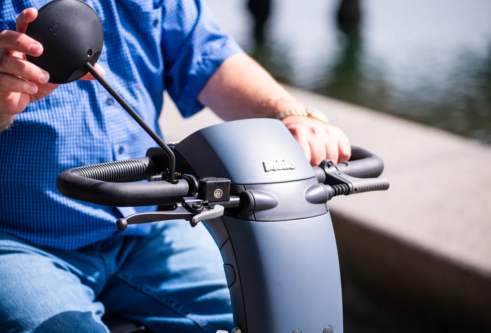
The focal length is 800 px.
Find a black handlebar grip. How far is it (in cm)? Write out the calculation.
Location: (117, 185)
Endpoints: (56, 181), (189, 189)
Apparent span = sqrt((189 - 56)**2 + (189 - 181)**2) = 133 px
Actual span ~ 17.3 cm
Depth = focal length * actual span / apparent span = 800 * 17.3 / 133 = 104.1 cm
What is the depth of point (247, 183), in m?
1.071
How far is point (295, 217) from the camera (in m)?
1.076
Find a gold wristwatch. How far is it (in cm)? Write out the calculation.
Location: (304, 113)
Endpoints: (279, 113), (327, 117)
Apparent span = sqrt((327 - 279)**2 + (117 - 113)**2) = 48 px
Actual span ~ 8.3 cm
Depth = focal length * actual span / apparent span = 800 * 8.3 / 48 = 138.3 cm
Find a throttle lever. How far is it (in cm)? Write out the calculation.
Location: (171, 216)
Endpoints: (116, 222), (224, 210)
Apparent span = sqrt((224 - 116)**2 + (222 - 210)**2) = 109 px
Actual span ~ 13.5 cm
Depth = focal length * actual span / apparent span = 800 * 13.5 / 109 = 99.1 cm
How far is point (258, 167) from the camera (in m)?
1.080
